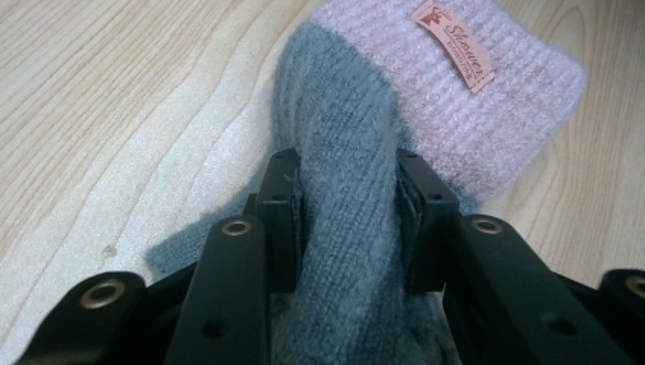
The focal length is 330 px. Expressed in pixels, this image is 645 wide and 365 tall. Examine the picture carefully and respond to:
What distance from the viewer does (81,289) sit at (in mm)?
57

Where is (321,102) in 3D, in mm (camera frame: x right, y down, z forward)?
(0, -23, 93)

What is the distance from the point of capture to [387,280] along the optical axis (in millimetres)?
78

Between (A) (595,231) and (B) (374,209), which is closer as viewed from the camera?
(B) (374,209)

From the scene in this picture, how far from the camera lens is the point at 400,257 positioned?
84 millimetres

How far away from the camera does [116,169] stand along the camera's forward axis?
0.12m

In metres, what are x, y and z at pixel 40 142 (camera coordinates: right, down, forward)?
(-0.101, -0.015, 0.117)

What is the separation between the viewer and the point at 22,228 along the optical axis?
0.349ft

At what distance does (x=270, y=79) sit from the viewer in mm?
136

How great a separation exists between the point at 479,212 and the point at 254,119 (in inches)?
3.47

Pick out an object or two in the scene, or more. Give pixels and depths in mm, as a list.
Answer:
- grey-pink sock [426,99]: 109 mm

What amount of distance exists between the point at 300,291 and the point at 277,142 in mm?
64

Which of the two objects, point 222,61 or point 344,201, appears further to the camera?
point 222,61

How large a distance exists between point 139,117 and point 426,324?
12.0 cm

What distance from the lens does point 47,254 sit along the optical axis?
10.5 cm

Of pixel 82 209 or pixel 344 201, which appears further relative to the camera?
pixel 82 209

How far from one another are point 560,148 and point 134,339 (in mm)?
159

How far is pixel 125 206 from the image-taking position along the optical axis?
0.368 ft
